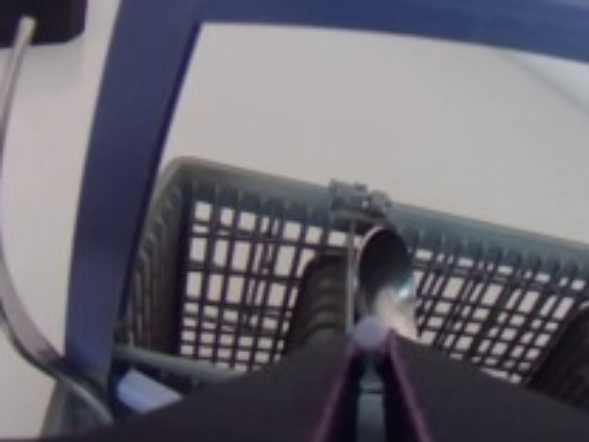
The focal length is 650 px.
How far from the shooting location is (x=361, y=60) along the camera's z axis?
1.817ft

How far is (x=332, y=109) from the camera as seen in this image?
0.480 m

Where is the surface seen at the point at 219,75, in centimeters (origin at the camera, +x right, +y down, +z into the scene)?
(-5.9, -11.1, 48.3)

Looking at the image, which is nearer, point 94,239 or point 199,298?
point 94,239

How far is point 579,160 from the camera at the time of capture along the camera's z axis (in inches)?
19.83

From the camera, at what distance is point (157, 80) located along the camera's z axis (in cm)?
9.3

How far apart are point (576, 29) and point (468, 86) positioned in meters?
0.509

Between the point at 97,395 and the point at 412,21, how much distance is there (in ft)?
0.312

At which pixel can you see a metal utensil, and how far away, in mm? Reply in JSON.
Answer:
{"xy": [383, 259], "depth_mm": 170}

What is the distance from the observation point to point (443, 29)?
0.263 feet

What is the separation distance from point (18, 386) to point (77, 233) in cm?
17.1

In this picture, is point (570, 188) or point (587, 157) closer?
point (570, 188)

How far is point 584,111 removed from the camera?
58.6 cm

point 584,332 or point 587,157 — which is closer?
point 584,332

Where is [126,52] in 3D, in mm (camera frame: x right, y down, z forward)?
(-25, -24, 91)

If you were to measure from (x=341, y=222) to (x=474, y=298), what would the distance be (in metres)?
0.058

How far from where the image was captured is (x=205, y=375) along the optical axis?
13.6 centimetres

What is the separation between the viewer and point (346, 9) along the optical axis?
0.080m
